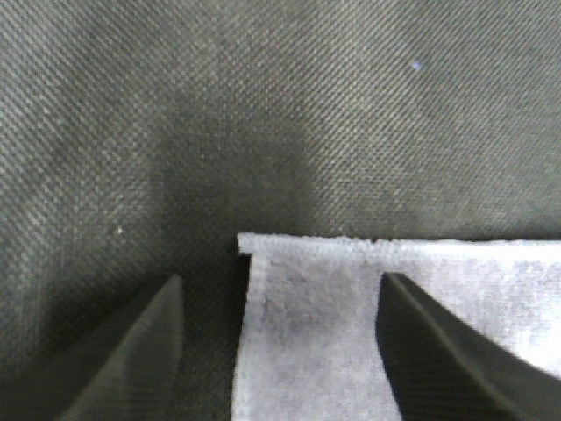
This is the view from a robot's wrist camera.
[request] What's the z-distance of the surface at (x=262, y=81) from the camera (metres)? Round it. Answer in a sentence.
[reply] The surface at (x=262, y=81) sits 0.14 m from the camera.
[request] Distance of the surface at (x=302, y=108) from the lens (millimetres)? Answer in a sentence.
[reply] The distance from the camera to the surface at (x=302, y=108) is 139 mm.
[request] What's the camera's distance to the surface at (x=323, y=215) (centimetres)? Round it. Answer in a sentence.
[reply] The surface at (x=323, y=215) lies at roughly 14 cm from the camera.
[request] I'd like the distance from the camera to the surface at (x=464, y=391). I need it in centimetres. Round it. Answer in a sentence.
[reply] The estimated depth of the surface at (x=464, y=391) from the camera is 7 cm.
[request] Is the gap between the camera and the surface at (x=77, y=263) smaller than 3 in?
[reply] No.
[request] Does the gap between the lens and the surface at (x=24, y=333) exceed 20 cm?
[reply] No.
